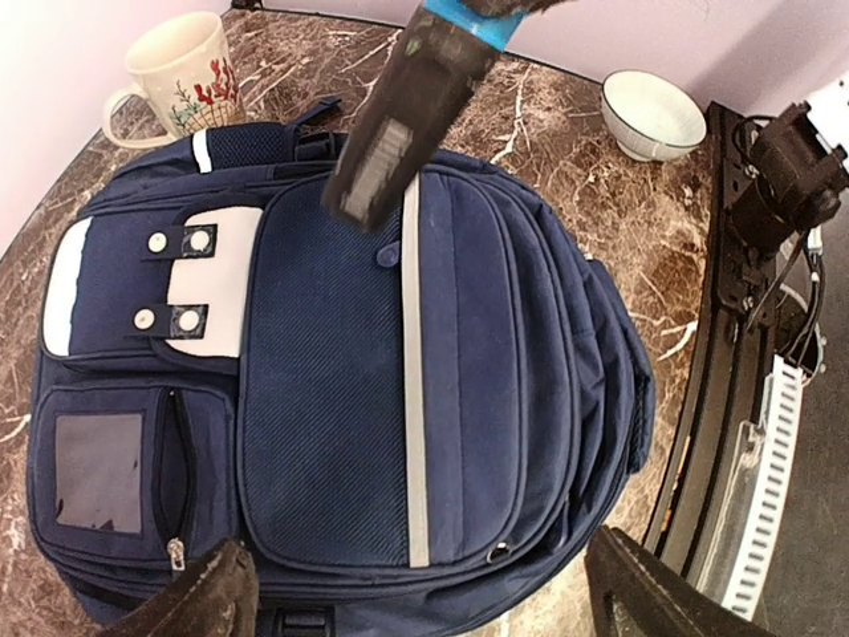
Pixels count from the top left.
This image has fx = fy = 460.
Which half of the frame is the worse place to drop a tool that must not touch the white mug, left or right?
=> Left
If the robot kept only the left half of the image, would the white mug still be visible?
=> Yes
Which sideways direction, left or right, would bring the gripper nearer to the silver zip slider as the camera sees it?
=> Left
